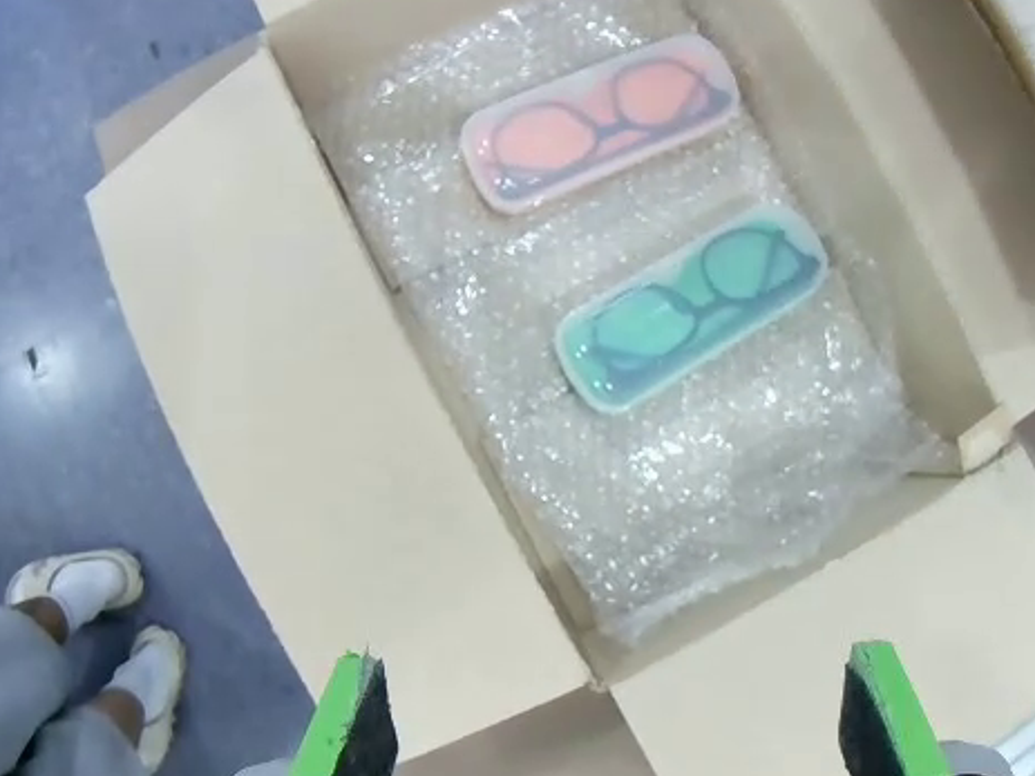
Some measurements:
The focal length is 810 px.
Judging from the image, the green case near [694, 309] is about 0.160 m long.
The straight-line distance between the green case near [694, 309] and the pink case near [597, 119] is 0.123 m.
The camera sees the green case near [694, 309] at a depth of 0.429 m.
